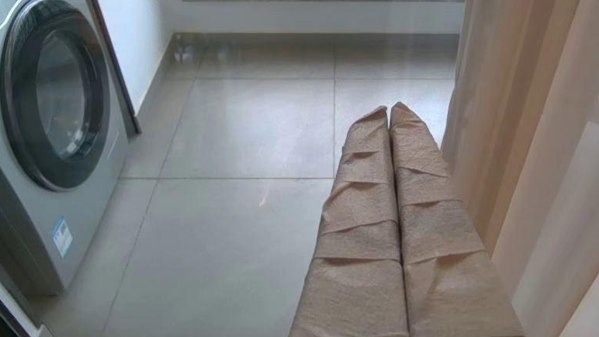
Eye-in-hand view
1. I need to know which is nearer the camera, the point at x=165, y=167 or the point at x=448, y=32. Tell me briefly.
the point at x=165, y=167
2. I need to know which is nearer the camera, the point at x=308, y=217 or the point at x=209, y=39. Tell me briefly.
the point at x=308, y=217
3. I need to know which is nearer the camera, the point at x=314, y=67 or the point at x=275, y=175. Tell me briefly.
the point at x=275, y=175
4. How much distance separates the camera from the point at x=327, y=19? No need to be exact. Tell me briefly.
7 ft.
